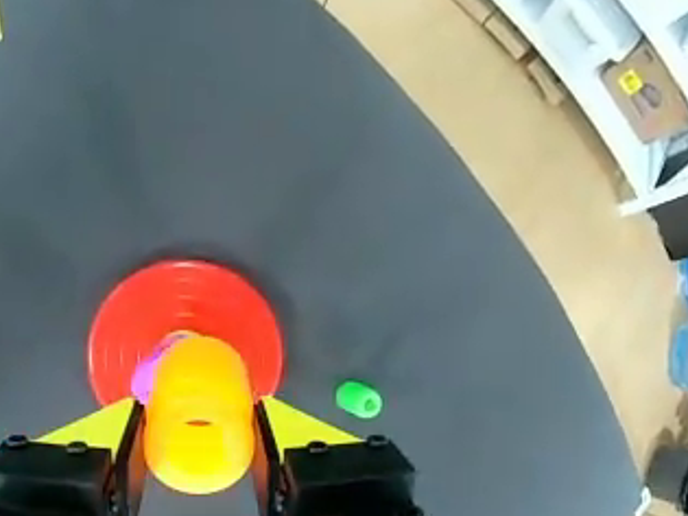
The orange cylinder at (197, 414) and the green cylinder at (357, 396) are 0.30 m apart.
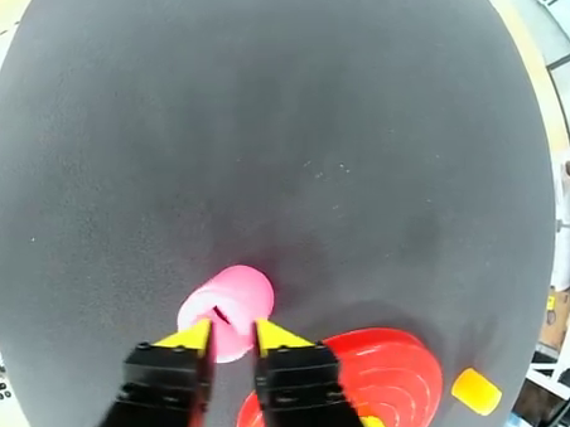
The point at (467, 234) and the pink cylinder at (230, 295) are 0.19 m apart.
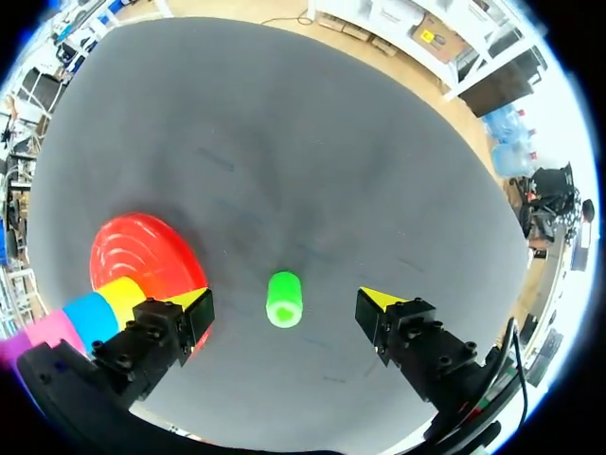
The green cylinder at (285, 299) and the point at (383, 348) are 0.07 m apart.
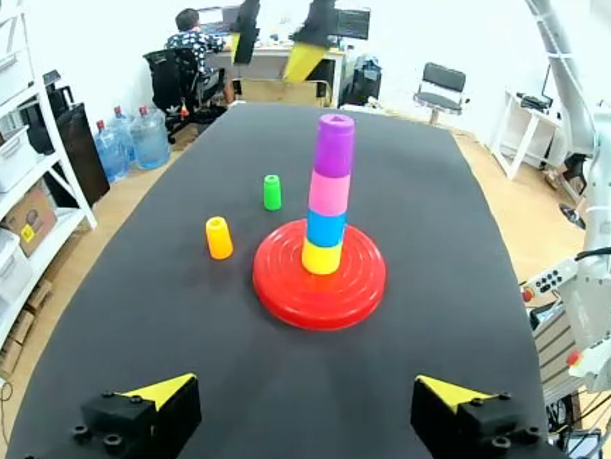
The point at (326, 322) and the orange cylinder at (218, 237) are 0.18 m apart.
